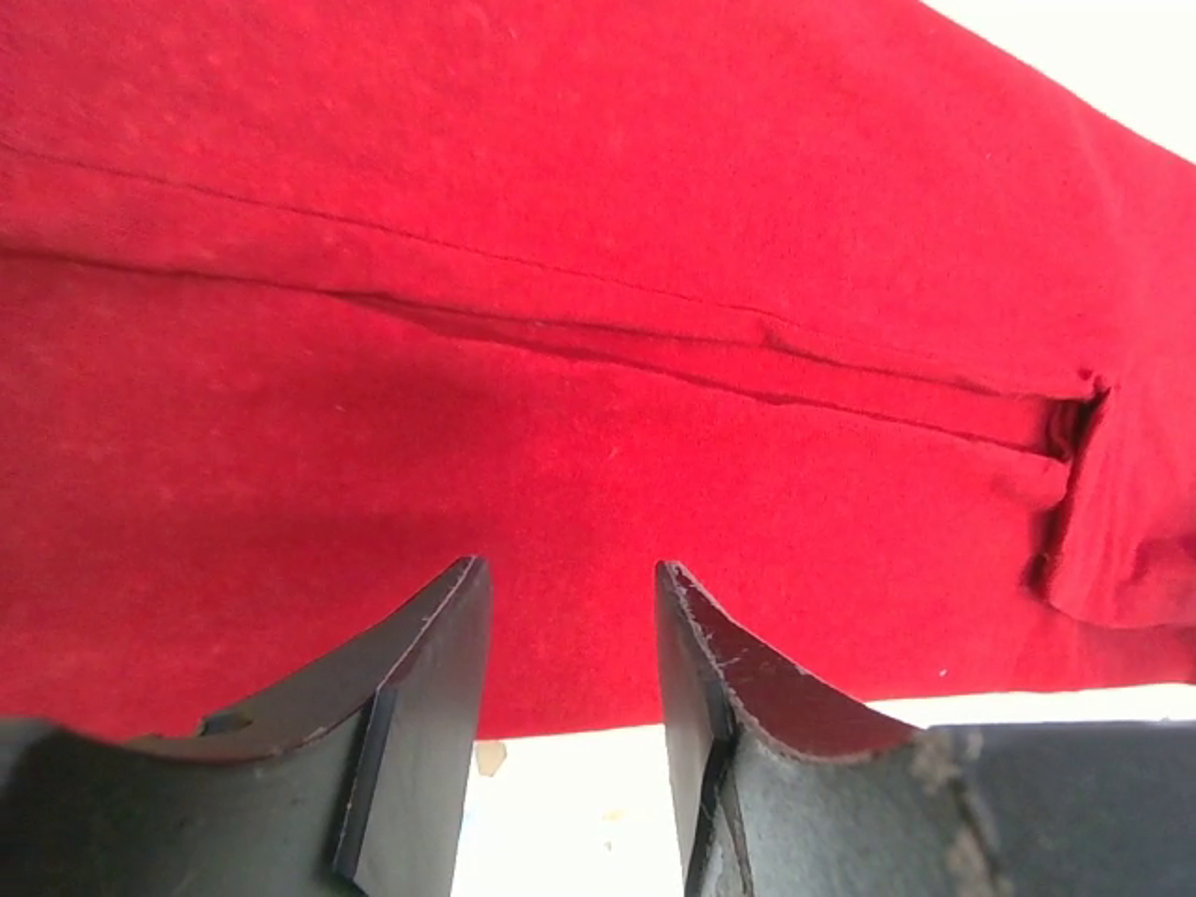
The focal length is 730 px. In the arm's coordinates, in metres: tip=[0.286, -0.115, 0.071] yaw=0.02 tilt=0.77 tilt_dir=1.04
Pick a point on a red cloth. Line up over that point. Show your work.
Red cloth: pixel (791, 298)
Going straight down, the gripper lands at: (480, 505)
Offset right in the image ≈ 0.104 m
Offset up in the image ≈ 0.057 m
Image right, in the arm's axes = (cos(yaw), sin(yaw)) = (cos(0.02), sin(0.02)) = (1.000, 0.020)
Image up, in the arm's axes = (-sin(yaw), cos(yaw)) = (-0.020, 1.000)
Move = offset right × image right + offset up × image up = 0.104 × (1.000, 0.020) + 0.057 × (-0.020, 1.000) = (0.103, 0.059) m
Target = tip + move = (0.286, -0.115) + (0.103, 0.059) = (0.389, -0.056) m
Distance to move = √(0.103² + 0.059²) = 0.119 m
Lined up already (within 0.02 m)? 0.119 ≥ 0.02, so no
